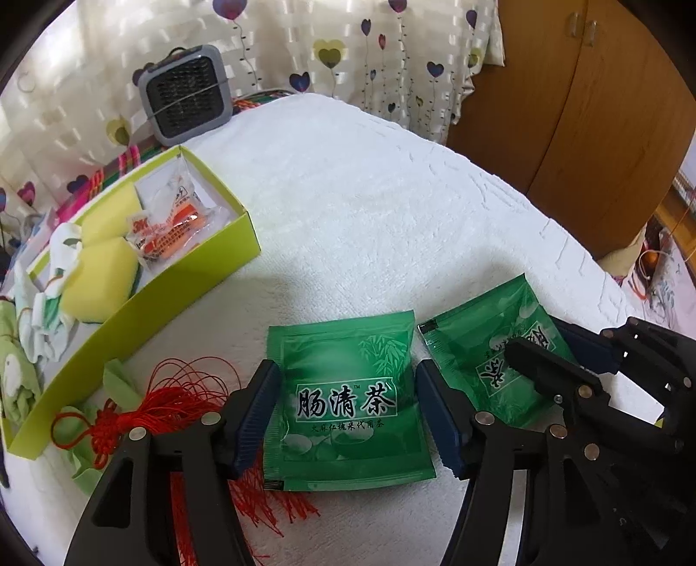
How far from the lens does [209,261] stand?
0.412ft

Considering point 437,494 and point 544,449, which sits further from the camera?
point 437,494

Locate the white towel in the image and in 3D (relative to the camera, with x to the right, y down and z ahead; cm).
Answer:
(369, 196), at (1.6, -7.2, 18.3)

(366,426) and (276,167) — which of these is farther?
(276,167)

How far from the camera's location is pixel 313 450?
0.096m

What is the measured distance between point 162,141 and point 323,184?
270mm

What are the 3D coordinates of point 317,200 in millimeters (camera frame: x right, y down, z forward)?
(-21, -67, 180)

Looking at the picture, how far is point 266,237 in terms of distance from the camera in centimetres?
16.2

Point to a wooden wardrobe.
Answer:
(587, 100)

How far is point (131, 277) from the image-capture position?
0.125 m

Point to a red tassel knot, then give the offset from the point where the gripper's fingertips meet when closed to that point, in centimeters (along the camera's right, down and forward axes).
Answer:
(174, 405), offset (-7.8, 1.4, -3.6)

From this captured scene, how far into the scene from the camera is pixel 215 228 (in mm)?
157

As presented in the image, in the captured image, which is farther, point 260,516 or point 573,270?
point 573,270

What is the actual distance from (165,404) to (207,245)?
0.079 meters

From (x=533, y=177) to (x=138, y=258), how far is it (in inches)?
37.74

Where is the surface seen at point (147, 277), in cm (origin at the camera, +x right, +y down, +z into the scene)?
(-13.1, -1.2, 14.0)

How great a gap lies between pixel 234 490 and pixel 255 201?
0.597 ft

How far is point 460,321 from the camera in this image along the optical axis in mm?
123

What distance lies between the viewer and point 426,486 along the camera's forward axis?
92 mm

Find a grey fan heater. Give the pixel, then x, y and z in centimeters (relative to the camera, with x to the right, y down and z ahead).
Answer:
(185, 93), at (-20.4, -25.4, 21.8)

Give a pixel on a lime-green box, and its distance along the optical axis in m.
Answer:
(143, 300), 0.105 m

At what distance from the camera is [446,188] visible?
0.192 metres
